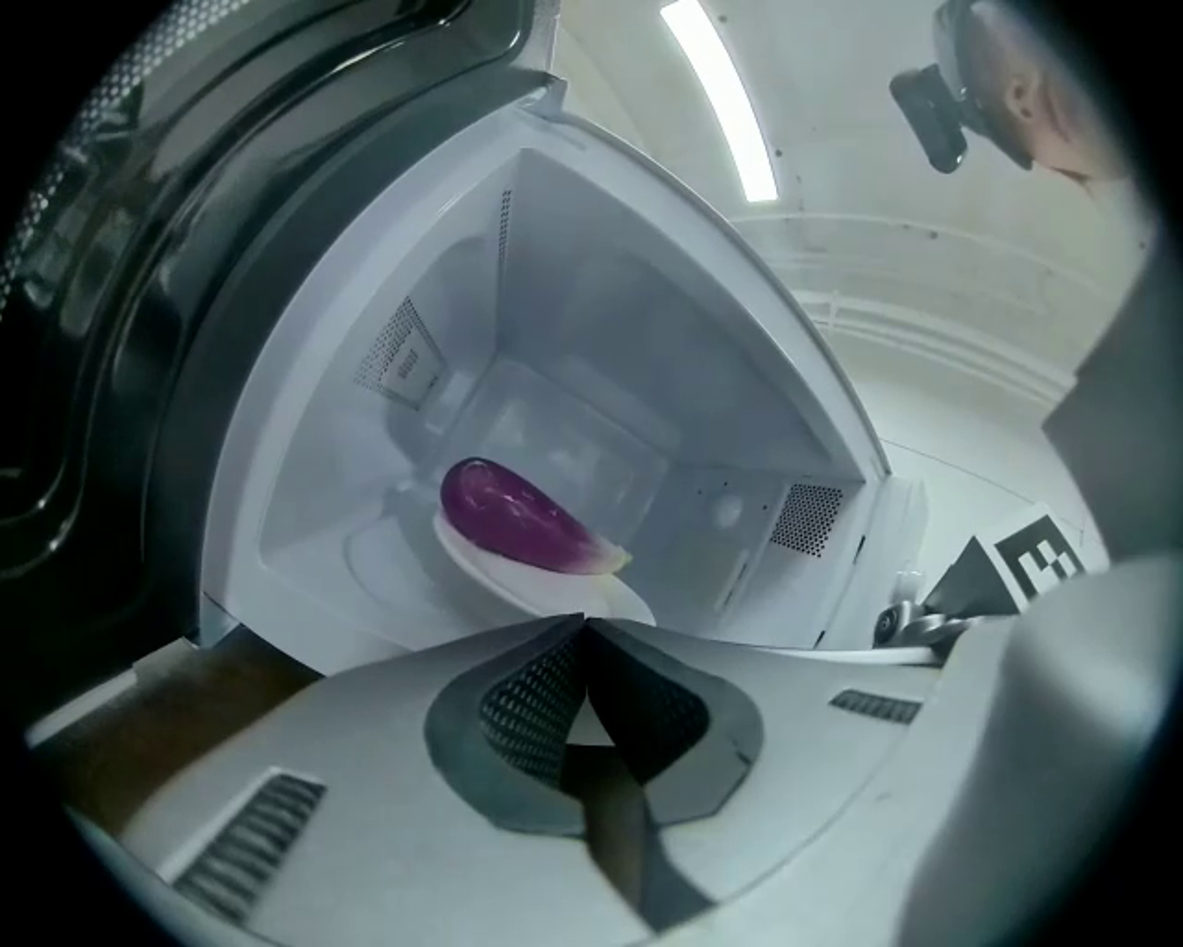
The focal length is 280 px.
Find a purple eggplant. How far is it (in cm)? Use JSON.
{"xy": [494, 507], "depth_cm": 14.6}
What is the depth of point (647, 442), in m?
0.369
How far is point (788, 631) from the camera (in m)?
0.161
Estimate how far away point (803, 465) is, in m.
0.193
